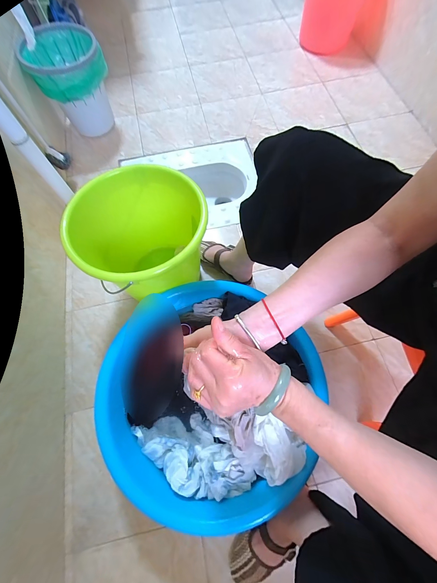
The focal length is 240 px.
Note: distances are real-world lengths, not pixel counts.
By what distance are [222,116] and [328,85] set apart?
1.840 ft

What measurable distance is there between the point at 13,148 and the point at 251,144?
841mm

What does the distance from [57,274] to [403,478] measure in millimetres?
916

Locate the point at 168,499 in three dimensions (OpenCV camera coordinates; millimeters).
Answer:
(-99, 412, 474)

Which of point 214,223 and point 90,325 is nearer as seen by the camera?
point 90,325

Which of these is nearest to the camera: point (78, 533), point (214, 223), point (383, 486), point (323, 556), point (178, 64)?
point (383, 486)

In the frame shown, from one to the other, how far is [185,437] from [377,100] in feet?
5.095

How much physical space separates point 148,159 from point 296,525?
123.5 cm

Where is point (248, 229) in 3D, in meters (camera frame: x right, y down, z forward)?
(0.065, -0.138, 0.528)

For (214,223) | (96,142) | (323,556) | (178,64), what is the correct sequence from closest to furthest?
(323,556) → (214,223) → (96,142) → (178,64)

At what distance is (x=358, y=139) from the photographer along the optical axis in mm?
1030

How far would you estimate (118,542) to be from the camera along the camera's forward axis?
56.4 centimetres

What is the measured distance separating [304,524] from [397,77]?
1646 mm

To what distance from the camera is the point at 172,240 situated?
2.513 ft

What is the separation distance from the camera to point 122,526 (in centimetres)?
57.7

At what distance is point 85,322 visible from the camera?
0.753 metres

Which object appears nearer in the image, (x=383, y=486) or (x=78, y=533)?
(x=383, y=486)

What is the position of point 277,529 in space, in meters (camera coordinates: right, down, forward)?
(0.125, 0.501, 0.505)

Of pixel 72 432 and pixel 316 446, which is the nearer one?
pixel 316 446

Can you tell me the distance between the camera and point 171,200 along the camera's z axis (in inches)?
25.26

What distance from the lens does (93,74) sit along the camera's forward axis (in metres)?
0.833

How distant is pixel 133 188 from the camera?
0.601m

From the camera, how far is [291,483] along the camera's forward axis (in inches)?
18.45
